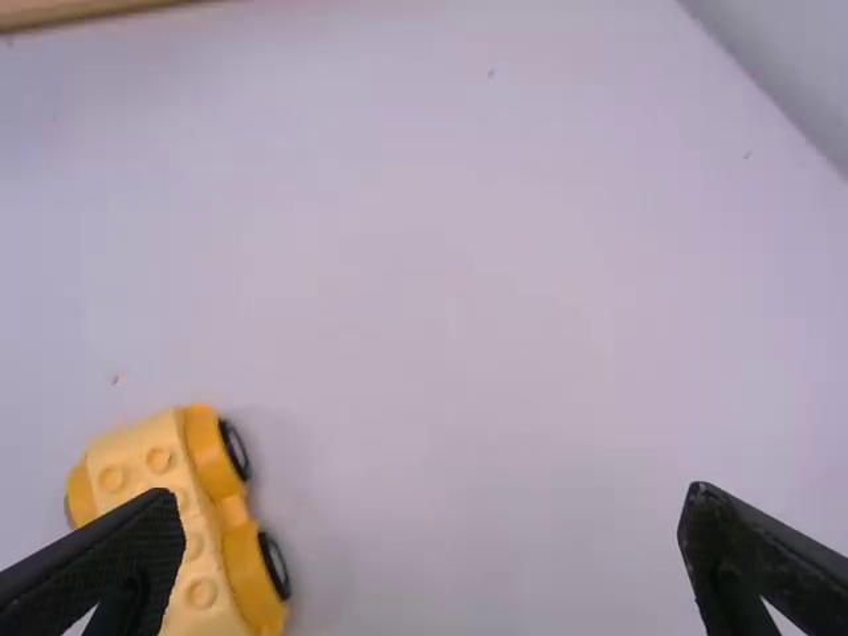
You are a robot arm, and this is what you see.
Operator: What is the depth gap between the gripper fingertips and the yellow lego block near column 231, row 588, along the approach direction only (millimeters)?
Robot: 45 mm.
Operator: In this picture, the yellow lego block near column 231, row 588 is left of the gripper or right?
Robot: Left.
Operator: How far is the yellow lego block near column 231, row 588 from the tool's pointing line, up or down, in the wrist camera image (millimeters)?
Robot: 80 mm down.
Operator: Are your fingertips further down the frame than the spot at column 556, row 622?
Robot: No.
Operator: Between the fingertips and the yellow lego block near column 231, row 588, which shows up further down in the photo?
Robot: The yellow lego block near column 231, row 588.
